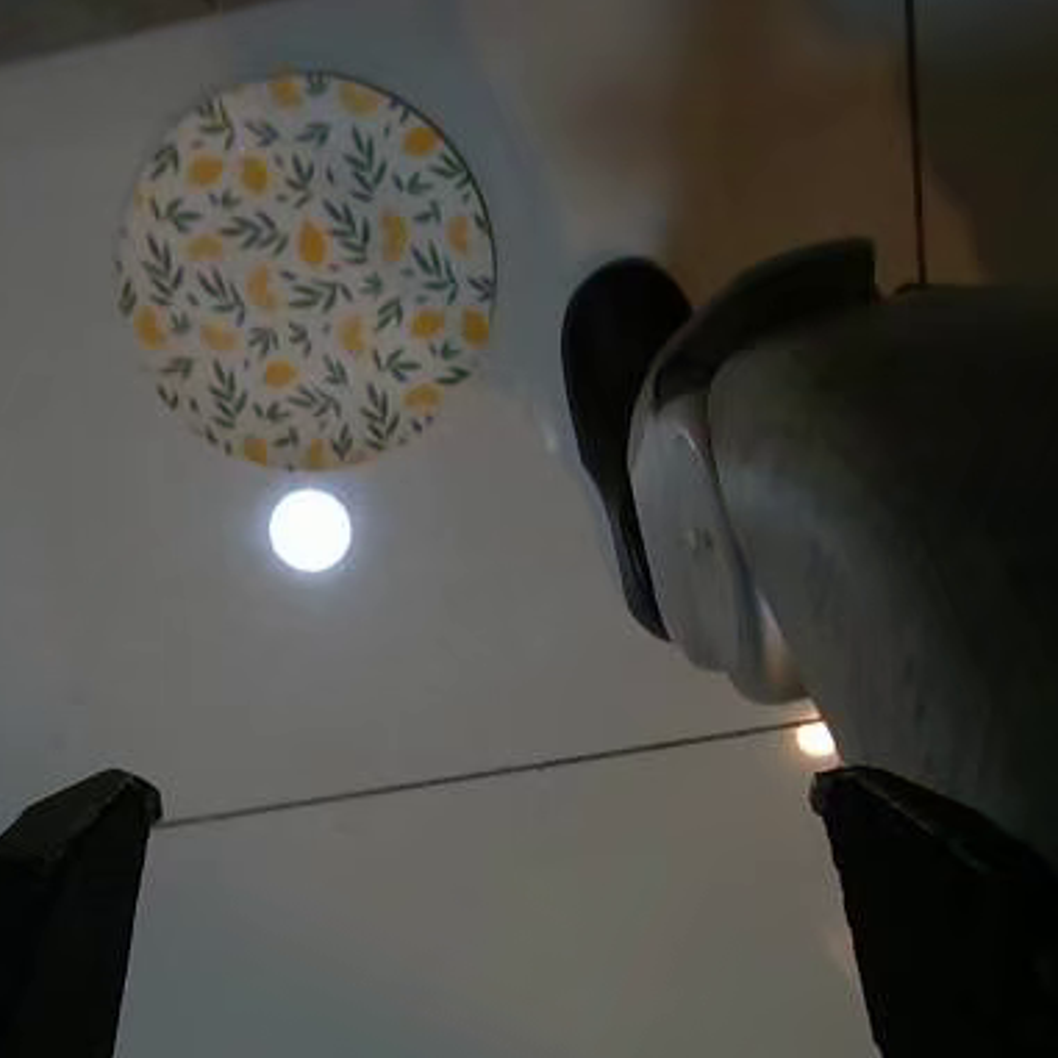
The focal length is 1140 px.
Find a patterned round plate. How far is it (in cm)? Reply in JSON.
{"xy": [312, 270], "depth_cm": 59.0}
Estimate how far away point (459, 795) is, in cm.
67.9
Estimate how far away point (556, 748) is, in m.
0.669
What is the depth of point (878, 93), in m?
0.552
